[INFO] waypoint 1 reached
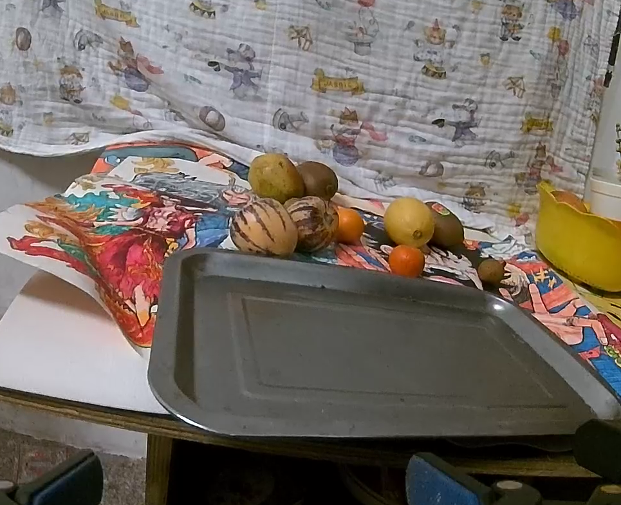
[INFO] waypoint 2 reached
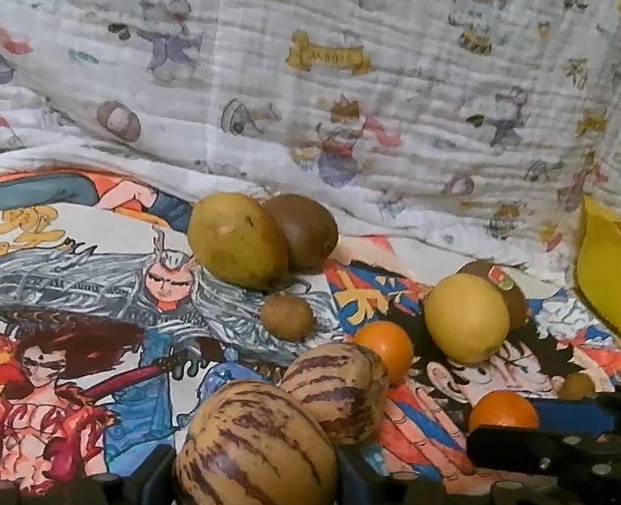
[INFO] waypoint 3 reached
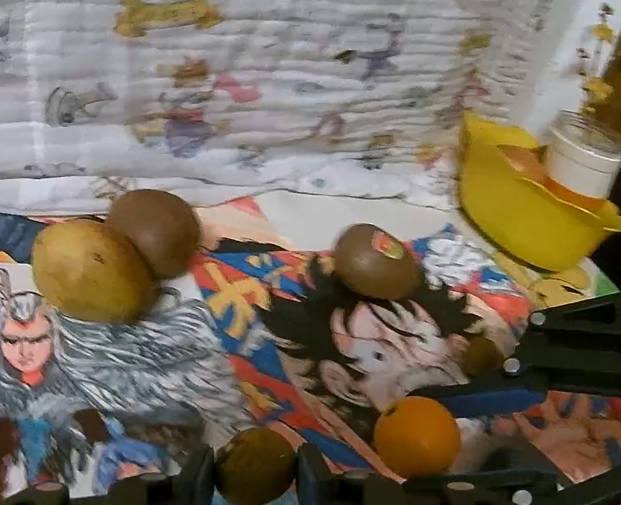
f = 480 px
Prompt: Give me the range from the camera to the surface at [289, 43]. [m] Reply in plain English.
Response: Estimated at 0.339 m.

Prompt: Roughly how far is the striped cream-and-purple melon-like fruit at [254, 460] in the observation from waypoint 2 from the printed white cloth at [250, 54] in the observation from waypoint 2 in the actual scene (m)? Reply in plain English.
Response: They're about 0.315 m apart.

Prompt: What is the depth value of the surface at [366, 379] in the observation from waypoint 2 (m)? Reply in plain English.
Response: Looks like 0.193 m.

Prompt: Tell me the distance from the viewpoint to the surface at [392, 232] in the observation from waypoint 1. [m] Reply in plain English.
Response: 0.515 m.

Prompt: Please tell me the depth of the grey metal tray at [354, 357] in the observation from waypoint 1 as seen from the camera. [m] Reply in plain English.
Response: Roughly 0.284 m from the viewpoint.

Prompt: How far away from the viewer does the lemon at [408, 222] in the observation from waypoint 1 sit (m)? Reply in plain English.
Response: 0.500 m, roughly.

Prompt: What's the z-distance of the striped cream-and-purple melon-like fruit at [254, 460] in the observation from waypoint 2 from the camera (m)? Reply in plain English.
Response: Looks like 0.115 m.

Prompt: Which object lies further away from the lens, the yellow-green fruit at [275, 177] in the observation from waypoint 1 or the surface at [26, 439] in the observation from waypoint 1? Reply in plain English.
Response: The surface at [26, 439] in the observation from waypoint 1 sits farther back.

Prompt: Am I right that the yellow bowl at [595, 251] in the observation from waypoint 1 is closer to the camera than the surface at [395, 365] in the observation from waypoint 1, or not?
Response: nope

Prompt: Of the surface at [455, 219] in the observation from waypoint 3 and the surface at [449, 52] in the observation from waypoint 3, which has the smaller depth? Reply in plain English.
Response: Looks like the surface at [449, 52] in the observation from waypoint 3.

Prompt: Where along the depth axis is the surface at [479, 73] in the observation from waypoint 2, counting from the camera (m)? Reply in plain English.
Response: I'd say 0.403 m.

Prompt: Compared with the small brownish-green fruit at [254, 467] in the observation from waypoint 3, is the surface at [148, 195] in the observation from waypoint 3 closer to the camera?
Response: nope

